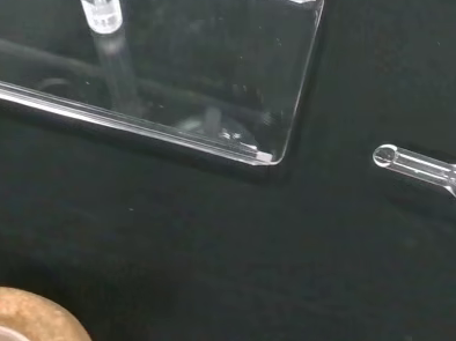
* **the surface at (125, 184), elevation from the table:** 0 cm
